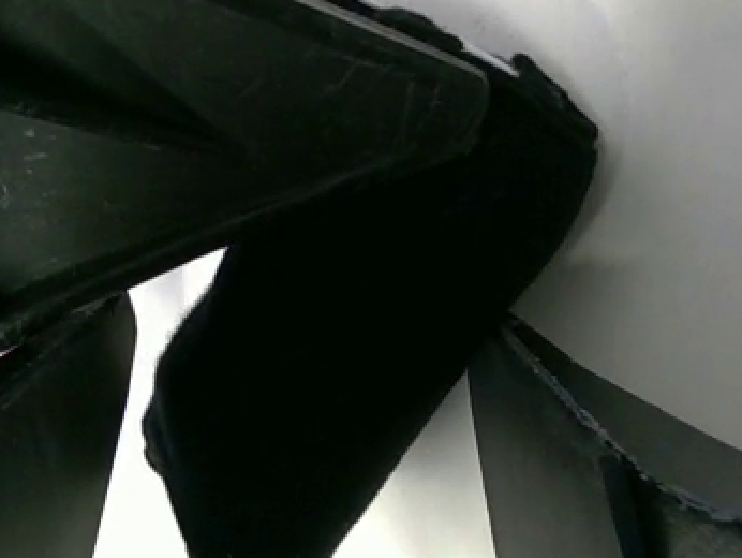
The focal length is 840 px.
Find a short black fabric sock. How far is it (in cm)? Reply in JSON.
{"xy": [344, 316], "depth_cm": 13.4}
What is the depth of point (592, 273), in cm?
13.9
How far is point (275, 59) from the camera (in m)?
0.107
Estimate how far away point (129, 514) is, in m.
0.230
